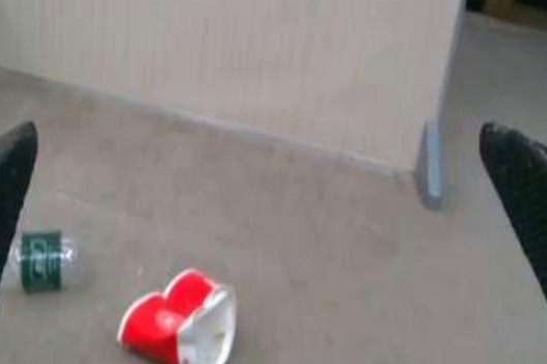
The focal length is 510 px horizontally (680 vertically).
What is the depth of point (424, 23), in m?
1.175
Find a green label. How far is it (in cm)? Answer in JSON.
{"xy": [39, 246], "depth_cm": 70.8}
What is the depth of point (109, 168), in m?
1.032
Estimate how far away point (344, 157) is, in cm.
126.8
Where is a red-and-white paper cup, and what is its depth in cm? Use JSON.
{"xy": [182, 329], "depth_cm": 62.3}
